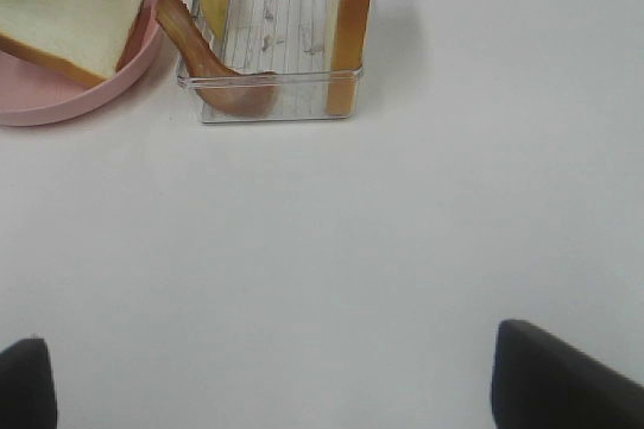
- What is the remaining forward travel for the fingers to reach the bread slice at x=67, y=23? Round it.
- Approx. 16 in
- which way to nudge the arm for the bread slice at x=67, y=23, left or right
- Left
